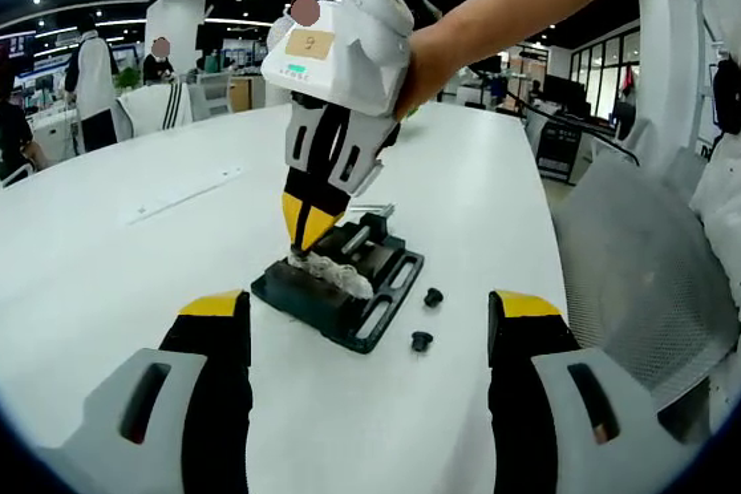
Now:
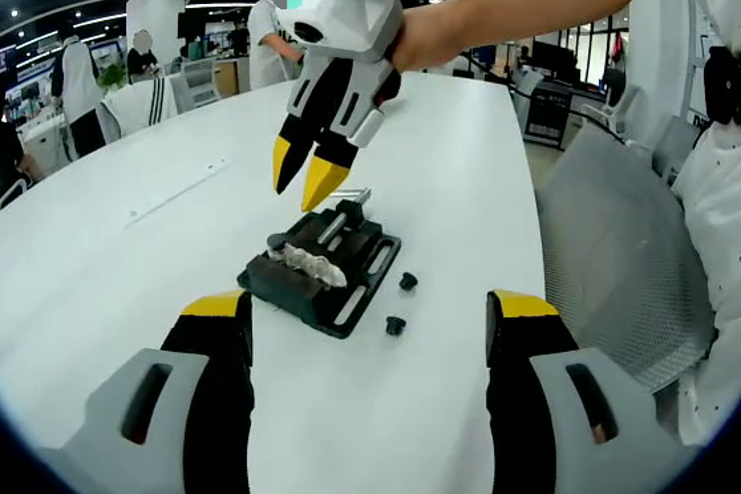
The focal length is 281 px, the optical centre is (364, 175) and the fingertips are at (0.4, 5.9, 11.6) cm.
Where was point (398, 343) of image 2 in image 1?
[424, 358]
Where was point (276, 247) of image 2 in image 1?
[300, 254]
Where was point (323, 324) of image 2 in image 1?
[344, 338]
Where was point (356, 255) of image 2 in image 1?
[380, 269]
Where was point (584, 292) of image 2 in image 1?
[606, 309]
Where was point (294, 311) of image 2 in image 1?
[313, 323]
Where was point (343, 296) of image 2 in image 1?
[366, 310]
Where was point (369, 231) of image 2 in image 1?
[393, 246]
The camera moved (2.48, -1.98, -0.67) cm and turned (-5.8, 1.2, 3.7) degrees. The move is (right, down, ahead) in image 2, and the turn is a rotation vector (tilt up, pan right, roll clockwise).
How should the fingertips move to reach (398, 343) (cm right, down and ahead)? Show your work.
Match in image 1: (424, 358)
Lens distortion: too large to triangulate
Depth by eye ≈ 21.9 cm
Right of the camera ≈ 3.1 cm
Down from the camera ≈ 15.1 cm
From the fingertips = (right, down, depth) - fingertips = (3.1, 15.1, 21.9) - (0.4, 5.9, 11.6) = (2.7, 9.2, 10.3) cm
Would closing now pinch that exact spot? no
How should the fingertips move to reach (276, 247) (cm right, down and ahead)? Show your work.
Match in image 1: (300, 254)
Lens distortion: too large to triangulate
Depth by eye ≈ 24.7 cm
Right of the camera ≈ -8.1 cm
Down from the camera ≈ 6.8 cm
From the fingertips = (right, down, depth) - fingertips = (-8.1, 6.8, 24.7) - (0.4, 5.9, 11.6) = (-8.5, 0.9, 13.1) cm
Would closing now pinch that exact spot? no
